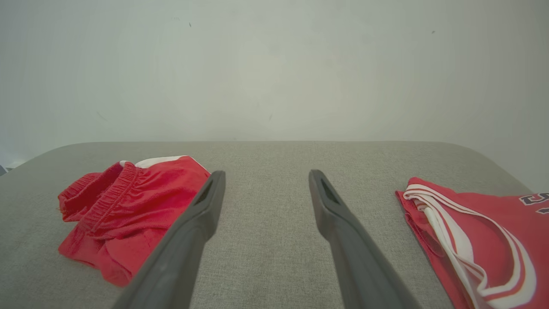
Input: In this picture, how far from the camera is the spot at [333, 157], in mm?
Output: 376 mm
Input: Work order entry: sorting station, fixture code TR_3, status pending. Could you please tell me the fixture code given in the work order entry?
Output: The fixture code is TR_3.
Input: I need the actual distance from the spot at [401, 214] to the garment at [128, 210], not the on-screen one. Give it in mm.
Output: 313 mm
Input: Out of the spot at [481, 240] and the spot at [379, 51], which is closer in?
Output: the spot at [481, 240]
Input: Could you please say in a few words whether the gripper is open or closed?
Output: It is open.
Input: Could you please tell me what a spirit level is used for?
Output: A spirit level is used to check whether a surface is perfectly horizontal or vertical.
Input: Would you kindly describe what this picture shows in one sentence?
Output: Two red pieces of clothing with white details lie on a grey surface in front of a pale wall, with a gripper's two dark fingers between them.
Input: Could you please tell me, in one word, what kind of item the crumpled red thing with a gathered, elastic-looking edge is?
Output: Clothing
